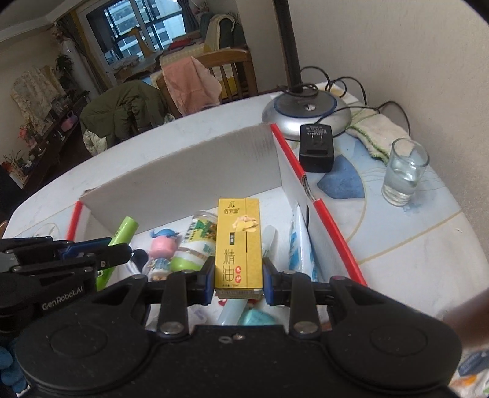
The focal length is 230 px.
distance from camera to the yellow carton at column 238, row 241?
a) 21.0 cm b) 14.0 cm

b

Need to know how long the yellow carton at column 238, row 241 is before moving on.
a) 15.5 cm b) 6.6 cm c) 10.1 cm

b

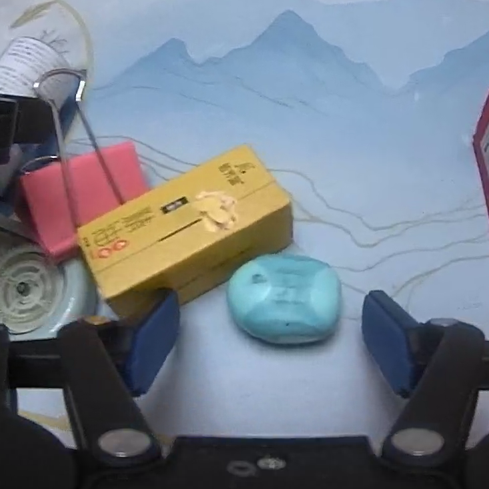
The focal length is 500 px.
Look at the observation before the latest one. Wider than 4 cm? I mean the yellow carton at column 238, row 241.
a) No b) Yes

a

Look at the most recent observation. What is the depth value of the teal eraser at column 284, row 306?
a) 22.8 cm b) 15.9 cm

b

